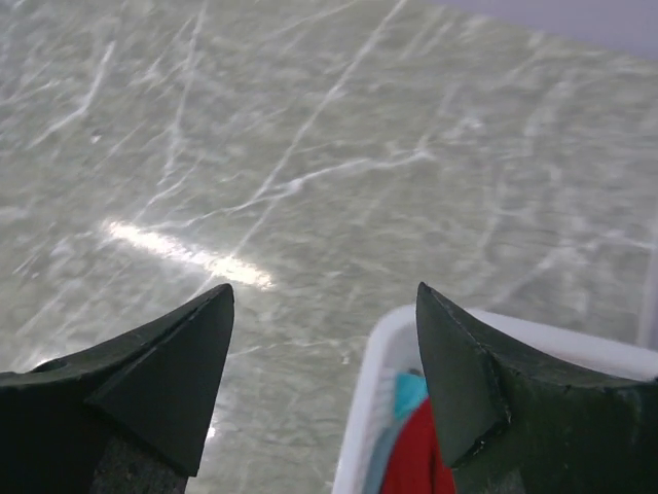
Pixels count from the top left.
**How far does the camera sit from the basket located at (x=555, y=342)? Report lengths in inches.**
Close to 11.1 inches.

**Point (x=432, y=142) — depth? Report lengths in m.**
It's 0.436 meters away.

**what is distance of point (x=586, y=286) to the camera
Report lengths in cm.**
The camera is 39.5 centimeters from point (x=586, y=286).

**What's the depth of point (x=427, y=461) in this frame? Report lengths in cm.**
29.5 centimeters, roughly.

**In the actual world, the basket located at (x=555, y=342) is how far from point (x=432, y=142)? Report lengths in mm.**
~241 millimeters

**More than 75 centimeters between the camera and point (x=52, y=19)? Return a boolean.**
False

